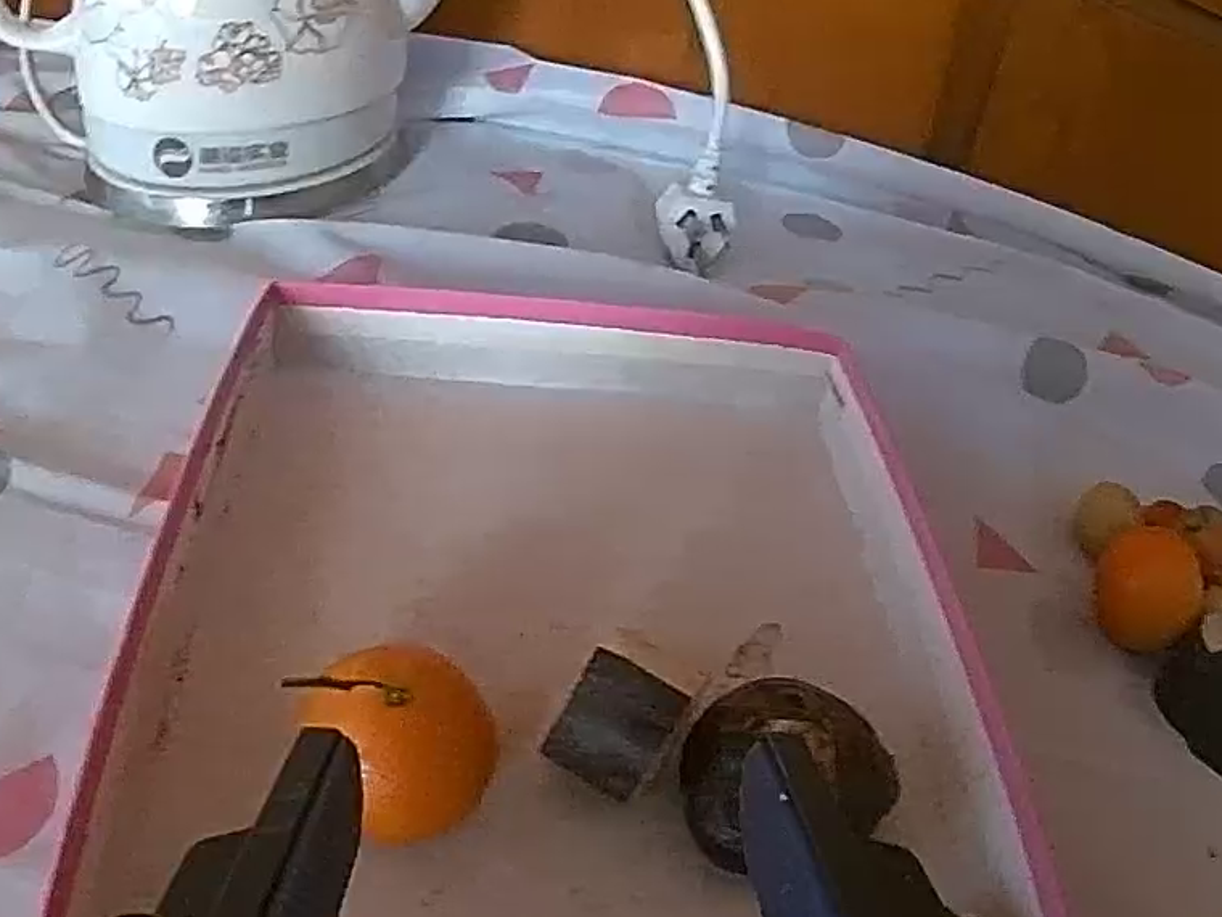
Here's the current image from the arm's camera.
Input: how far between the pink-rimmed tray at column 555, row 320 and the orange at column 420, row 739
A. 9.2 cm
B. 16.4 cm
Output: B
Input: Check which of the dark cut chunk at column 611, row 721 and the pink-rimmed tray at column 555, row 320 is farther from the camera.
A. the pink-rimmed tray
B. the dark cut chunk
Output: A
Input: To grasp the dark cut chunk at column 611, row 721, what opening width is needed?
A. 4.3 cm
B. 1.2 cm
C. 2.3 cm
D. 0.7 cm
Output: C
